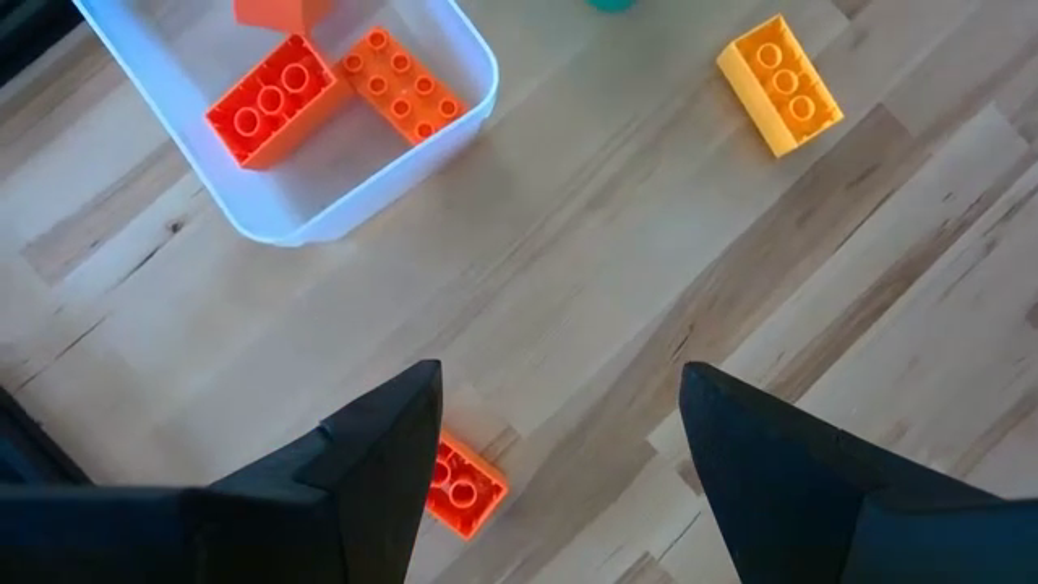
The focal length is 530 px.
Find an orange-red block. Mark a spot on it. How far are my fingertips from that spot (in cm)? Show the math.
Where the fingertips would meet: pixel (571, 389), depth ≈ 11.0 cm
Orange-red block: pixel (459, 480), depth ≈ 25.2 cm
Forward = object depth - fingertip depth = 25.2 - 11.0 = 14.2 cm
Right of the fingertips ≈ -4.0 cm
Down from the fingertips ≈ 6.9 cm
Total distance = sqrt(forward^2 + right^2 + down^2) = sqrt(14.2^2 + (-4.0)^2 + 6.9^2) = 16.3 cm
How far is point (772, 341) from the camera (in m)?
0.287
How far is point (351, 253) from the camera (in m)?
0.275
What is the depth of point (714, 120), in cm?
29.0
